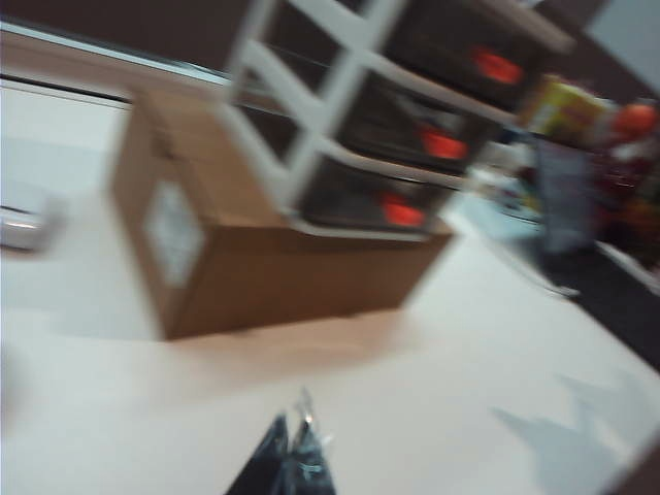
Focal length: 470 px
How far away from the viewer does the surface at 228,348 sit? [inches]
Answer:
about 12.2 in
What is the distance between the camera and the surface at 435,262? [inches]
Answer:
about 16.6 in
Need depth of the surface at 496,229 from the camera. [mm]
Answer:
about 785 mm
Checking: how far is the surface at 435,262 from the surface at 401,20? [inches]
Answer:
about 9.2 in
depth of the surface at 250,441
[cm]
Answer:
about 26.3 cm
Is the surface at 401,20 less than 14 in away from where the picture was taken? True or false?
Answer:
true
